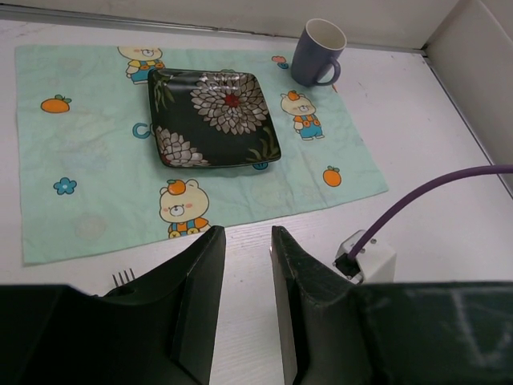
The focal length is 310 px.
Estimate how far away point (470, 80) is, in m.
0.788
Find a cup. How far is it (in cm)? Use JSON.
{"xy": [321, 44], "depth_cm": 59.6}
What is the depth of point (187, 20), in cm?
62.3
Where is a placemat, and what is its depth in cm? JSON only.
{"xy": [100, 194], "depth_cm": 41.7}
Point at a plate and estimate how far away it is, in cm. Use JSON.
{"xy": [211, 118], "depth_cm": 51.9}
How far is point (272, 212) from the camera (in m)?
0.483
